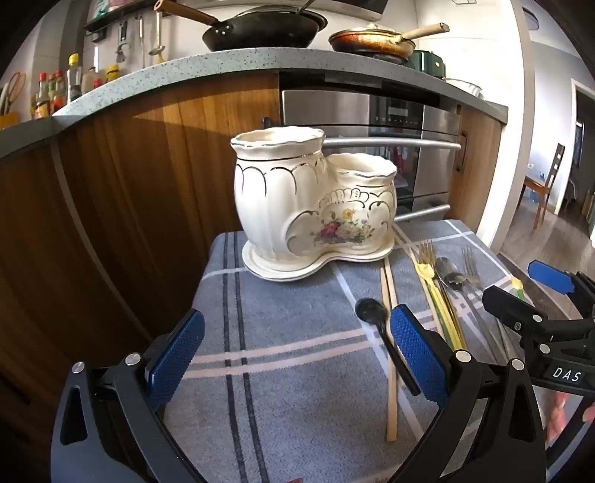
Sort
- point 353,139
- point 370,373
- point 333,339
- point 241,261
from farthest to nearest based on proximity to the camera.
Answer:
point 353,139 > point 241,261 > point 333,339 > point 370,373

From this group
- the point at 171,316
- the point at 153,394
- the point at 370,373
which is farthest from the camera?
the point at 171,316

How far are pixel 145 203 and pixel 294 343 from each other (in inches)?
15.15

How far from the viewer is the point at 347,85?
48.3 cm

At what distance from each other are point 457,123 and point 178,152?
0.79 metres

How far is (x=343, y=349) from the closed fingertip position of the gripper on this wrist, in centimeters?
8.6

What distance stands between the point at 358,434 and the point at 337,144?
0.44 m

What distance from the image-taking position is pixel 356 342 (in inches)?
7.37

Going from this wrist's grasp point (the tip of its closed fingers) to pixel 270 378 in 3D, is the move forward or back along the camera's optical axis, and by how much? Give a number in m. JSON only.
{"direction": "forward", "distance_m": 0.032}

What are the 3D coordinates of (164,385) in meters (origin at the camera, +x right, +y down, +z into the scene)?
(-0.049, 0.051, 0.062)

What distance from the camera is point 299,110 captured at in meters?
0.39

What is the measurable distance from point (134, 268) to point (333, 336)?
0.47 m

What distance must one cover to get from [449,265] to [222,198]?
408 millimetres

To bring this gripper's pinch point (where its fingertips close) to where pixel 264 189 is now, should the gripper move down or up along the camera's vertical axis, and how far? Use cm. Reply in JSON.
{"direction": "up", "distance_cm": 8.0}

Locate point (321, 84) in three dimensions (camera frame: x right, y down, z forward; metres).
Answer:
(0.060, -0.400, 0.465)

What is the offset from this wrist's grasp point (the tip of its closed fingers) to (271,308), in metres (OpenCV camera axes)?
(-0.026, 0.028, 0.093)

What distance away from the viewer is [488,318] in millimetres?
182

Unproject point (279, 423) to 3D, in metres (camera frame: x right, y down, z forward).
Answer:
(-0.013, 0.130, 0.130)

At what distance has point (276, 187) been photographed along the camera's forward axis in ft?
0.58

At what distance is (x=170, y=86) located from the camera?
0.907ft

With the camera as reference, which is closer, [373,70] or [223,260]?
[223,260]

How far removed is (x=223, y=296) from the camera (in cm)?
23.8

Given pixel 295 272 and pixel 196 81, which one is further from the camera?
pixel 196 81

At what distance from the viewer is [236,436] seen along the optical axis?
0.390 ft

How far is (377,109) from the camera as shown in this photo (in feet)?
1.43

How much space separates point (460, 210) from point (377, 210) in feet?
2.68

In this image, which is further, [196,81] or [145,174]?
[145,174]
